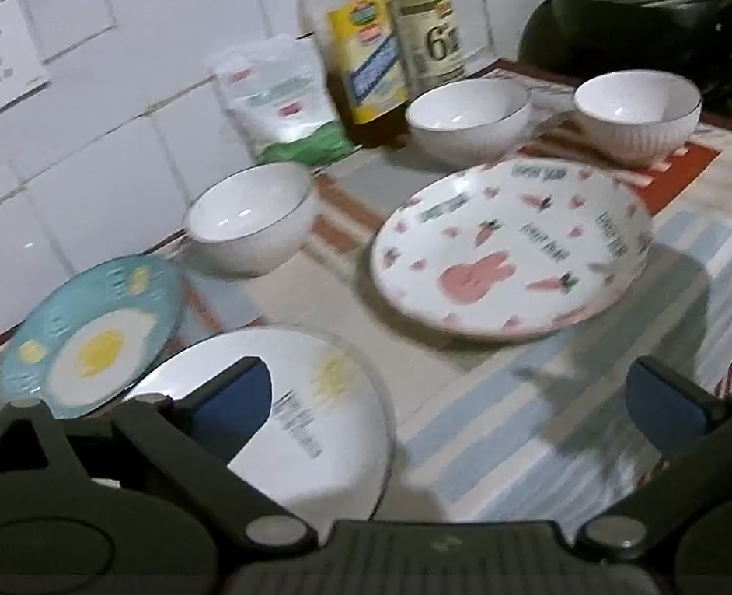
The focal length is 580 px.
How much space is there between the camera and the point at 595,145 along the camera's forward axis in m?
0.48

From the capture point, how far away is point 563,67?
0.68m

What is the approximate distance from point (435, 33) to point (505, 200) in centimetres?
24.8

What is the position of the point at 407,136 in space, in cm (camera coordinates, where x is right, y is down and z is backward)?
(4.4, -17.7, -62.2)

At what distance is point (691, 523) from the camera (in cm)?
6.1

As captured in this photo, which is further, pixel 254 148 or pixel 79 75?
pixel 254 148

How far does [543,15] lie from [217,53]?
45.9cm

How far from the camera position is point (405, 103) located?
616 millimetres

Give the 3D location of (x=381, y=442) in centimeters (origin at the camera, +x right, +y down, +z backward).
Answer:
(0.7, 8.1, -31.6)

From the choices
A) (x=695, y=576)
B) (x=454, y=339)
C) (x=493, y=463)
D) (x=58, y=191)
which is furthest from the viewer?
(x=58, y=191)

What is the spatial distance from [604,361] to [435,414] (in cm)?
10.7

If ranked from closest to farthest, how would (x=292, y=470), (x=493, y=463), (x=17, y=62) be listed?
(x=493, y=463), (x=292, y=470), (x=17, y=62)

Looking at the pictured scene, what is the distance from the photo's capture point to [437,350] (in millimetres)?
376

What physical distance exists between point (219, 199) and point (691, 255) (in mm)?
398

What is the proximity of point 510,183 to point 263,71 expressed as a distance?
0.28 meters

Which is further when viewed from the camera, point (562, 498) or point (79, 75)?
point (79, 75)

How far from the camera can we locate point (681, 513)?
0.199ft

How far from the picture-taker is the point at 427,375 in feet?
1.19

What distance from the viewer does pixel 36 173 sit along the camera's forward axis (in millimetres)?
490

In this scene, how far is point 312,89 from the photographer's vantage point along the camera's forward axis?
0.58 metres

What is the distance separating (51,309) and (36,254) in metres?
0.07

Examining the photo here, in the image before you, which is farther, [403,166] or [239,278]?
[403,166]

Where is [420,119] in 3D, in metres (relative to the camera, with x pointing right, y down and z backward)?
(0.051, -0.172, -0.540)
